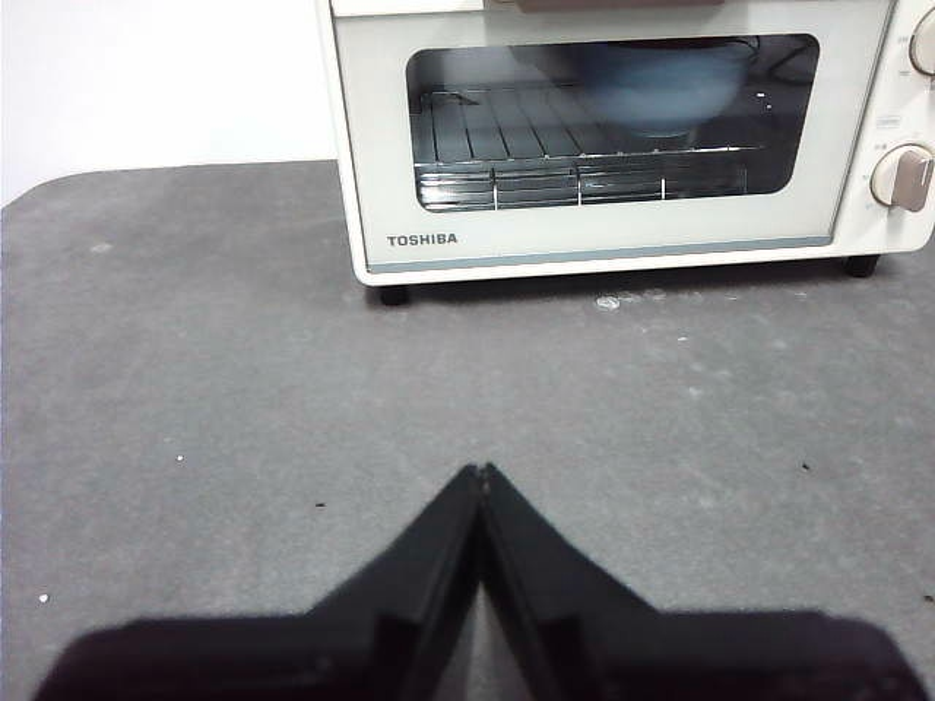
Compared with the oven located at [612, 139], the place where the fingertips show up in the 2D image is lower.
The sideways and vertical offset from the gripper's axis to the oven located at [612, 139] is 7.5 centimeters to the right and 5.2 centimeters up.
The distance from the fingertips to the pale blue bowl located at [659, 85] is 30.9 centimeters.
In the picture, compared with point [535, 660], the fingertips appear higher.
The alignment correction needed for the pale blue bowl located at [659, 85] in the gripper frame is 9.6 centimeters to the right and 8.0 centimeters up.
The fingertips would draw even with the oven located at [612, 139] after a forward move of 28.8 centimeters.
